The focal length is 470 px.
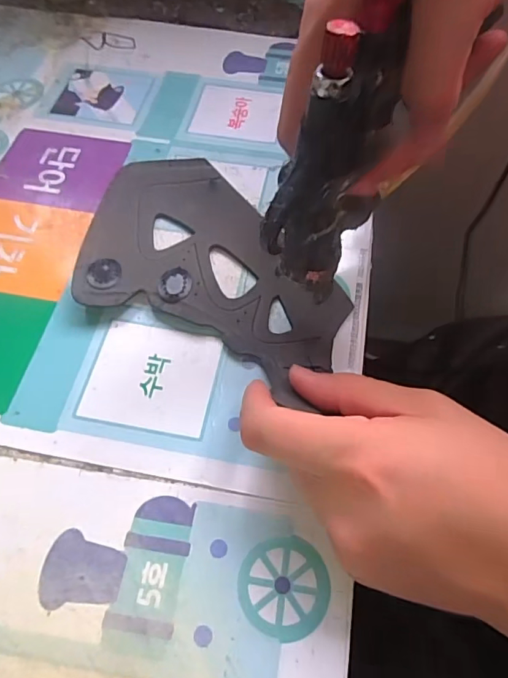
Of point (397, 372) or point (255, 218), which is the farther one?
point (397, 372)

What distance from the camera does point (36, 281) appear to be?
11.36 inches

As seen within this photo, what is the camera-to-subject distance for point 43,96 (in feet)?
1.239

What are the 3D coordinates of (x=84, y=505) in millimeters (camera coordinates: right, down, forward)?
(-80, 79, 225)

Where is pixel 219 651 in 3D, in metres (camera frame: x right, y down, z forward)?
(-0.014, 0.129, 0.196)

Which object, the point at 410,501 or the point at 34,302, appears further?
the point at 34,302

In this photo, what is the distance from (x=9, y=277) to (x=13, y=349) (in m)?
0.052

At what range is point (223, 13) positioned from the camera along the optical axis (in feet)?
1.405

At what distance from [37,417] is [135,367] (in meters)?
0.056

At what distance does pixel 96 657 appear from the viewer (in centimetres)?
19.5

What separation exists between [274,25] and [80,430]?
39.8cm

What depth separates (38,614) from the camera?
0.203 metres

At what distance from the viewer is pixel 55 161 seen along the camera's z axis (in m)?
0.339

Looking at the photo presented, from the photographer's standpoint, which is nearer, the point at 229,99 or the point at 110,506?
the point at 110,506

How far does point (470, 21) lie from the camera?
0.158m

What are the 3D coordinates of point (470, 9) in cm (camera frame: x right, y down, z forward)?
(7.1, -10.8, 15.5)

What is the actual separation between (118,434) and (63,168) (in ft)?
0.673

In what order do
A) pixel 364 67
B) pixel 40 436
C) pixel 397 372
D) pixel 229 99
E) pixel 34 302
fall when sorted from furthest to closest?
pixel 397 372
pixel 229 99
pixel 34 302
pixel 40 436
pixel 364 67

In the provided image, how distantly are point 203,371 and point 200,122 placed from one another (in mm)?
208

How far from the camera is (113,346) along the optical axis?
0.878 ft

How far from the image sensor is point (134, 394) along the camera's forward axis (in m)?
0.254

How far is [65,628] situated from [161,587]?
0.042 m

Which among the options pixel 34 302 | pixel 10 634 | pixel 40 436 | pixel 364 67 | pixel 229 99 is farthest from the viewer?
pixel 229 99
